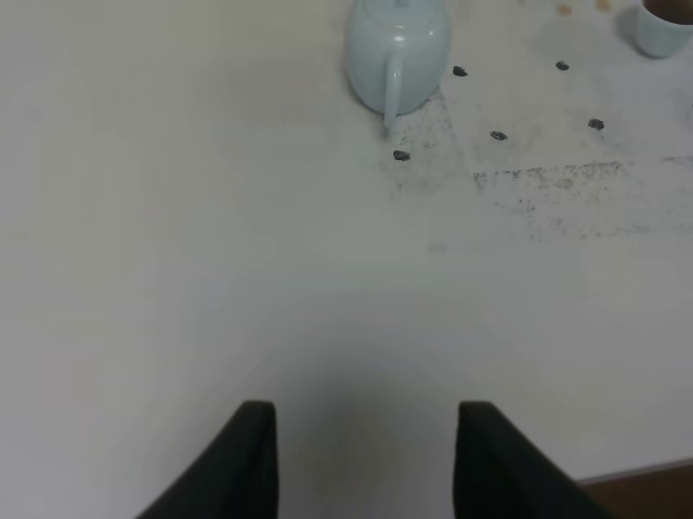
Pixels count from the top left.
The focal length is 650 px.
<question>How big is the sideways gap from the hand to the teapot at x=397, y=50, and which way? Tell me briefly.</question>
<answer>Best guess: 2.6 cm right.</answer>
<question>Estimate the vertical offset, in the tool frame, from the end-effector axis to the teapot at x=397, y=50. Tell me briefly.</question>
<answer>3.8 cm up in the tool frame.</answer>
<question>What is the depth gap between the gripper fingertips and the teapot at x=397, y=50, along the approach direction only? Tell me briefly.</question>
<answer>Looks like 31.7 cm.</answer>
